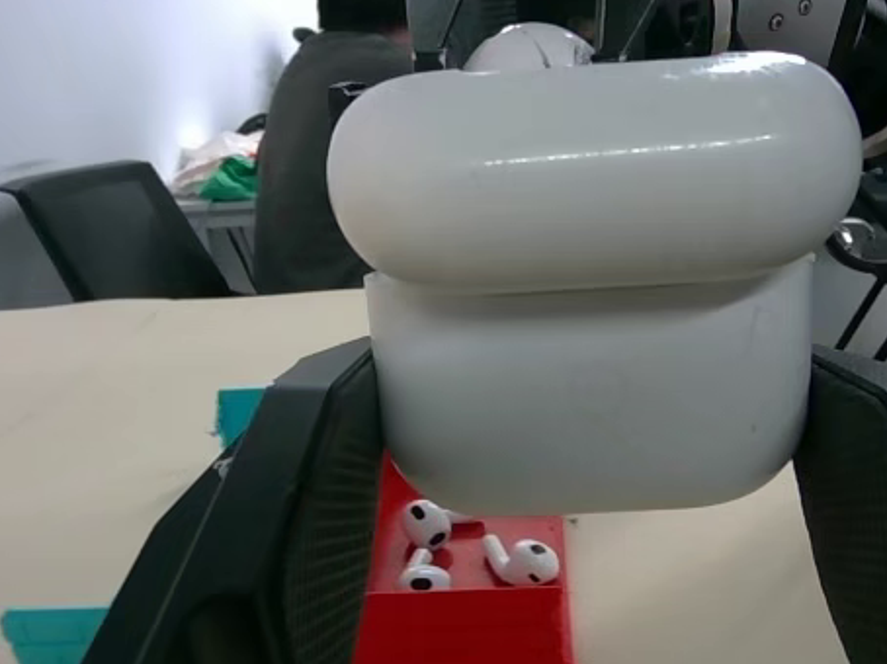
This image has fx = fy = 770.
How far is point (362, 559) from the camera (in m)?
0.083
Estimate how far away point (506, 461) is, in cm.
8.6
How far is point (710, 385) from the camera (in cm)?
8.2
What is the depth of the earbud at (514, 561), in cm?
27.8
